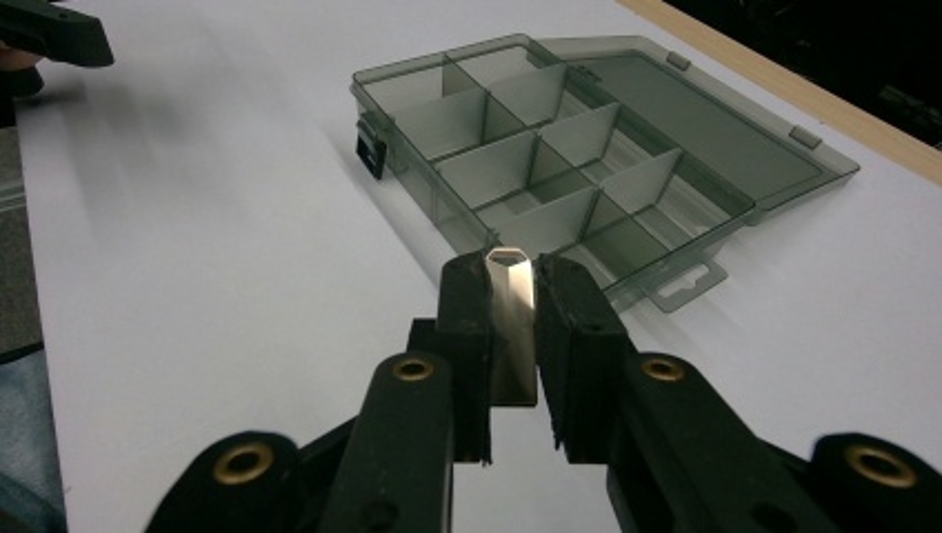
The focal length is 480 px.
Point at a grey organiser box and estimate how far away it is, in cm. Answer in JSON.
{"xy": [518, 158], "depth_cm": 26.4}
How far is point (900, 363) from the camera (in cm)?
23.4
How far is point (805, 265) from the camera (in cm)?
27.0
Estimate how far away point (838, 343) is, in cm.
23.8
